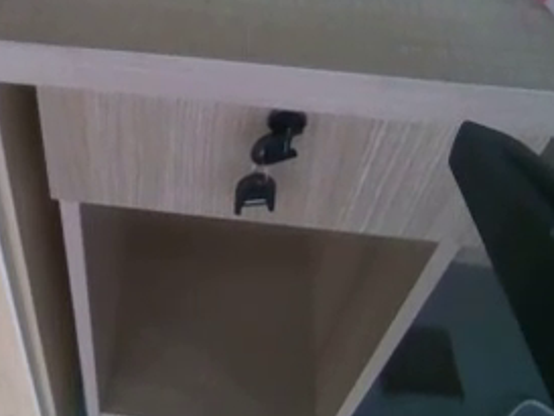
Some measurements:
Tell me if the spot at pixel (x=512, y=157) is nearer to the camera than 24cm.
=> Yep.
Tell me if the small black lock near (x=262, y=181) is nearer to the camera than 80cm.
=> Yep.
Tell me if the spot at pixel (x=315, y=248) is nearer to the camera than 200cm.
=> Yep.
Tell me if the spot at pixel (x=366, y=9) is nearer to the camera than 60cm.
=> Yep.
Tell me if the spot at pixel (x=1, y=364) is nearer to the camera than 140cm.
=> Yep.
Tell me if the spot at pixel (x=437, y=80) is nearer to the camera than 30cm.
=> Nope.
